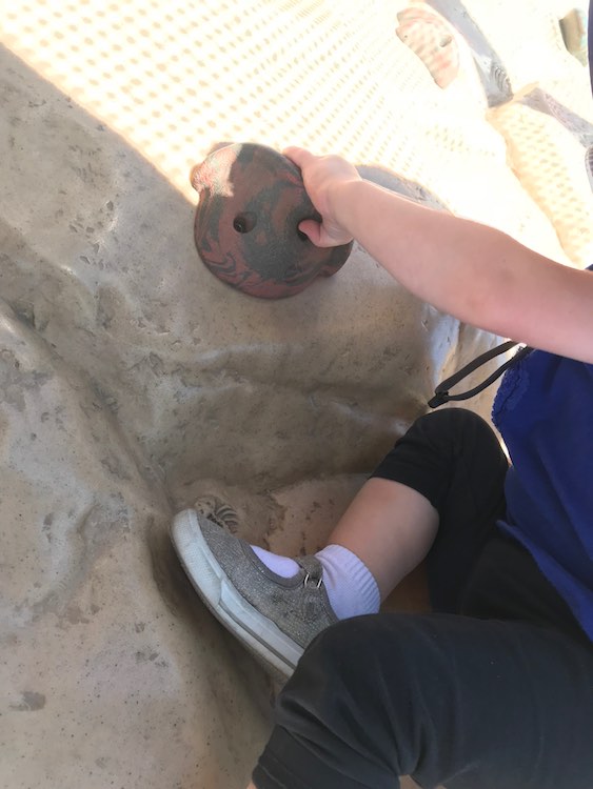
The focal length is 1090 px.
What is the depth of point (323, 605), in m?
0.885
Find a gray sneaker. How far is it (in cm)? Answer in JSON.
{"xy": [253, 591], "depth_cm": 84.0}
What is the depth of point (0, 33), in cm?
85.4
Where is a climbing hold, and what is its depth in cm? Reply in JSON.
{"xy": [258, 223], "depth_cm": 89.2}
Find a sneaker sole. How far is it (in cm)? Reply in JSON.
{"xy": [230, 598], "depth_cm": 83.0}
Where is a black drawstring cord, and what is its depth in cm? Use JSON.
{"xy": [473, 366], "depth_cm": 100.8}
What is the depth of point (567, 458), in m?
0.849
